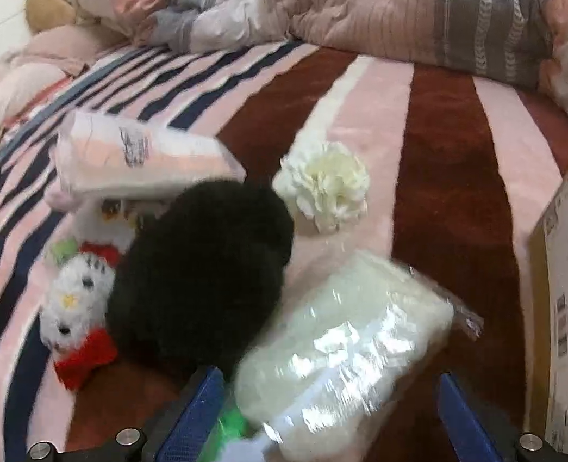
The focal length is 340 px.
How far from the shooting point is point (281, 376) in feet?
0.360

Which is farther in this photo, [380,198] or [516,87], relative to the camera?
[516,87]

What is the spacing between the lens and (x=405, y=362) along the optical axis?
0.105 metres

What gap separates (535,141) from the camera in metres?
0.231

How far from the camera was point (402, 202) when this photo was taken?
0.630 feet

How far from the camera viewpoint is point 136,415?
5.17 inches

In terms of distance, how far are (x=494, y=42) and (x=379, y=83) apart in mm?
177

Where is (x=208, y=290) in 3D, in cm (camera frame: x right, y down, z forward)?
(-2.9, 2.2, 12.4)

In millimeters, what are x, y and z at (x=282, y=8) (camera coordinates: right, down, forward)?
(-15, -385, 486)

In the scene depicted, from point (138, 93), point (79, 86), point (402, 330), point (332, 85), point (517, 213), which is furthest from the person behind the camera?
point (79, 86)

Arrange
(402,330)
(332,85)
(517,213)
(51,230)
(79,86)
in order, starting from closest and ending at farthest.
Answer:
(402,330)
(517,213)
(51,230)
(332,85)
(79,86)

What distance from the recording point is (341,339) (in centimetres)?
11.3

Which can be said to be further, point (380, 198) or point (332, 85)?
point (332, 85)

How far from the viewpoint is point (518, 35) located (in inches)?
11.05

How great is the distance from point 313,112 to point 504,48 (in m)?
0.280

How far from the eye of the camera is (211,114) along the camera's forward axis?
1.023 ft

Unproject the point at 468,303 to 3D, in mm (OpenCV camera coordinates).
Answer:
(90, 33, 143)

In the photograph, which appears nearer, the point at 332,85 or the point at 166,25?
the point at 332,85

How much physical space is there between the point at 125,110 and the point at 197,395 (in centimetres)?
39.0

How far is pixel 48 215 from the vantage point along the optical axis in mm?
250

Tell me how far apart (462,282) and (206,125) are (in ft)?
0.818

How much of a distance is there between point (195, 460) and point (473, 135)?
280 mm

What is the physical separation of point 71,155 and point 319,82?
0.269m
